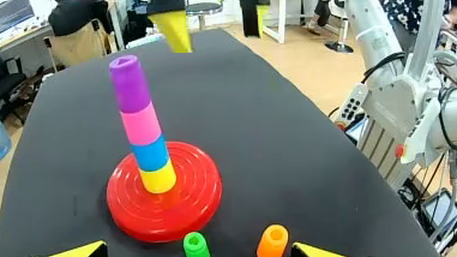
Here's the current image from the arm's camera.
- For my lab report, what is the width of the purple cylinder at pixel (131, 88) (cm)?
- 3.4 cm wide.
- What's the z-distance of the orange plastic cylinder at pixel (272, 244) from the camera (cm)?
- The depth is 25.0 cm.
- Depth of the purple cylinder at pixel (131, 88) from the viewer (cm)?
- About 24.5 cm.
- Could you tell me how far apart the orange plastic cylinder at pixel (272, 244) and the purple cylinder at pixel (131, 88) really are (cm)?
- Around 22.0 cm, point to point.
